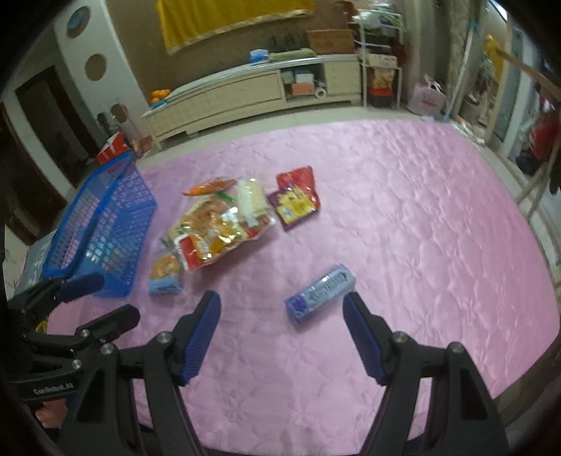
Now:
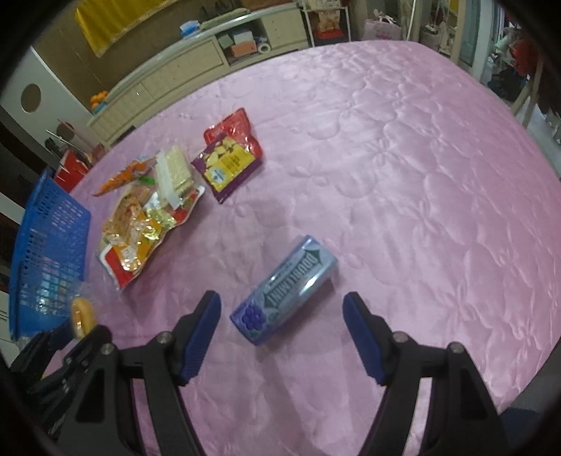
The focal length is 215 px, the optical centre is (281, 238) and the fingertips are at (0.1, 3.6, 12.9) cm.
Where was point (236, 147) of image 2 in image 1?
[304, 196]
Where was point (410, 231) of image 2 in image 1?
[402, 275]
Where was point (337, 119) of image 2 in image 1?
[373, 192]
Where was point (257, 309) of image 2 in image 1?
[304, 299]
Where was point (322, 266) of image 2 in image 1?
[347, 283]
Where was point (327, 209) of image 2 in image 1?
[354, 252]
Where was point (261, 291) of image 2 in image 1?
[307, 290]
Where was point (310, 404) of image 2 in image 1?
[321, 372]
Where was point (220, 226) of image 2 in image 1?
[283, 247]
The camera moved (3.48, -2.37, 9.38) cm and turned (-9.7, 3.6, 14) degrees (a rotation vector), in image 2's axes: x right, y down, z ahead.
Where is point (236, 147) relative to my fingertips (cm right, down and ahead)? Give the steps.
Same point in image 1: (304, 196)
Lens distortion: too large to triangulate
Depth by eye ~ 19.1 cm
Right of the camera ~ -4.3 cm
Down from the camera ~ -8.8 cm
Offset = (right, down, depth) - fingertips = (-4.3, -8.8, 19.1) - (0.1, 3.6, 12.9) = (-4.4, -12.4, 6.2) cm
Between the fingers? no
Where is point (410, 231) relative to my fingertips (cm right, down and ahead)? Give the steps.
Same point in image 1: (402, 275)
Lens distortion: too large to triangulate
Depth by eye ~ 13.9 cm
Right of the camera ~ 9.6 cm
Down from the camera ~ -0.5 cm
Offset = (right, down, depth) - fingertips = (9.6, -0.5, 13.9) - (0.1, 3.6, 12.9) = (9.5, -4.1, 1.0) cm
Between the fingers? no
